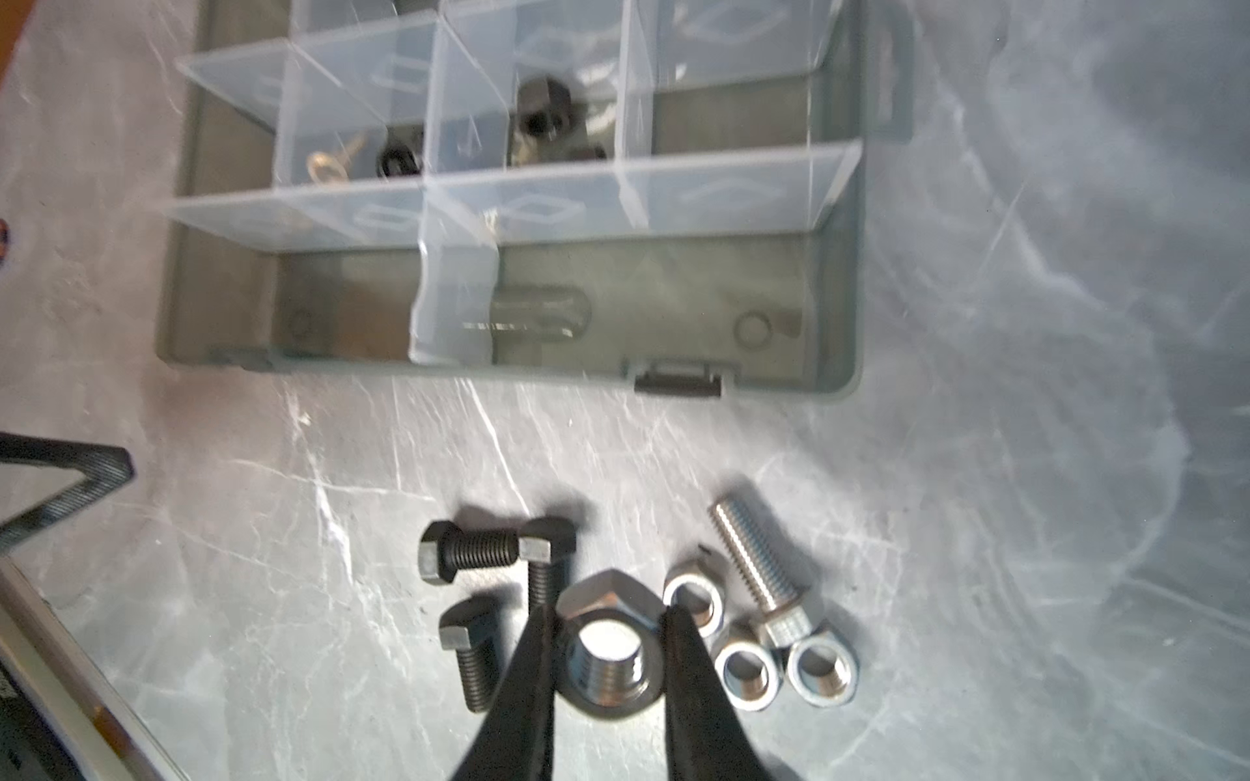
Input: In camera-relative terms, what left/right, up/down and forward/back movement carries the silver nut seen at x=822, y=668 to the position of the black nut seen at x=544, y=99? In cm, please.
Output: Left: 11.0 centimeters; up: 21.7 centimeters; forward: 2.1 centimeters
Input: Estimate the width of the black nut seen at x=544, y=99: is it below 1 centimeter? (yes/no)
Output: No
